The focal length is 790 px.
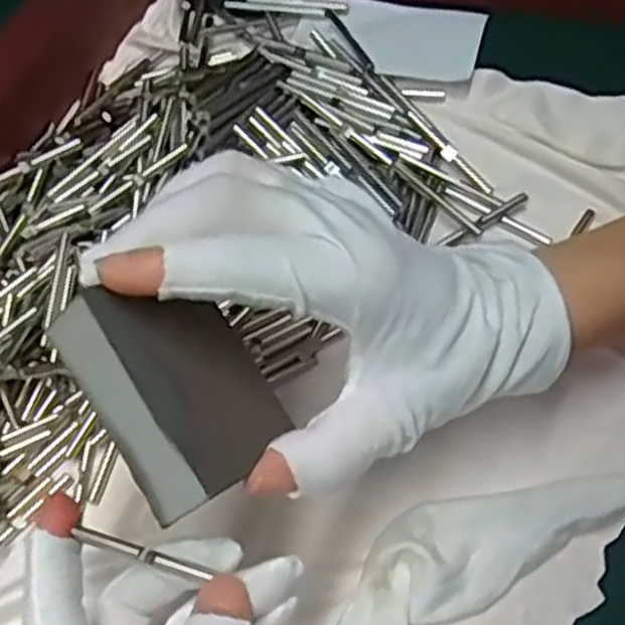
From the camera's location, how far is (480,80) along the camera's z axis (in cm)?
41.1

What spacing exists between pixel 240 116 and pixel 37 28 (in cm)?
10.2

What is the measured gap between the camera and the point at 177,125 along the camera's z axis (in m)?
0.39

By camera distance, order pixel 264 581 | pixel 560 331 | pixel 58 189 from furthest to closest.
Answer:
pixel 58 189 > pixel 560 331 > pixel 264 581

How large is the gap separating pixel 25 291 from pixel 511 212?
0.22 meters

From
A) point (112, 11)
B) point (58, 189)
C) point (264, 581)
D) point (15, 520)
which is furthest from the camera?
point (112, 11)

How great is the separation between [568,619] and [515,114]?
0.24m

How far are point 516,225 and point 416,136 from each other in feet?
0.21

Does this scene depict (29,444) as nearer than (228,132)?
Yes

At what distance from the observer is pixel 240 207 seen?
232 millimetres

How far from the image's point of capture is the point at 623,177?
37.0 cm

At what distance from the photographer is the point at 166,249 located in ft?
0.73

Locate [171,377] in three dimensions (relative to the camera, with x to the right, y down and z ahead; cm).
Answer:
(-4.0, 1.9, 22.5)

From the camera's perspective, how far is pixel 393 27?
0.42m

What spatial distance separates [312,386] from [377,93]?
0.15 m

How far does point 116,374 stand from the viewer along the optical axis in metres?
0.22

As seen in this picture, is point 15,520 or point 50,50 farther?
point 50,50

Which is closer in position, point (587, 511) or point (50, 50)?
point (587, 511)

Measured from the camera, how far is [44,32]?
387 mm

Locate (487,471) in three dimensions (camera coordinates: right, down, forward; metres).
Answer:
(0.071, 0.065, 0.313)

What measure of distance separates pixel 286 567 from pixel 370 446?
45 millimetres

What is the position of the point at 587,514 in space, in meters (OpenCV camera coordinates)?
(0.104, 0.077, 0.293)

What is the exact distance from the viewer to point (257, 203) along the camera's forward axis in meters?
0.23
